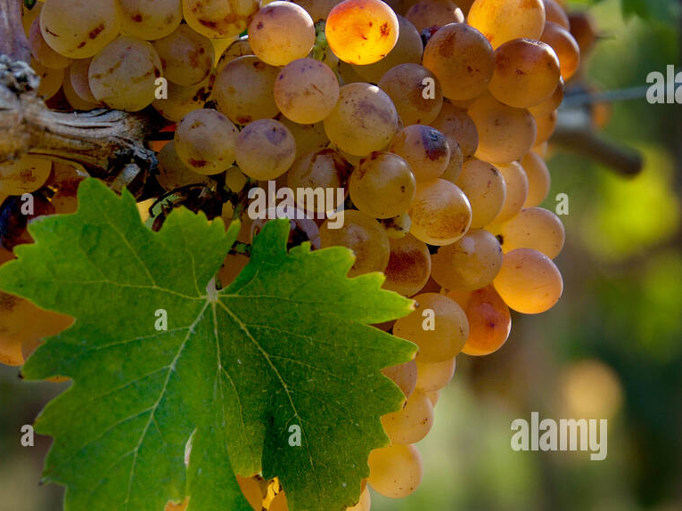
| depth at the small green leaf at (x=199, y=372) | 0.342 m. |
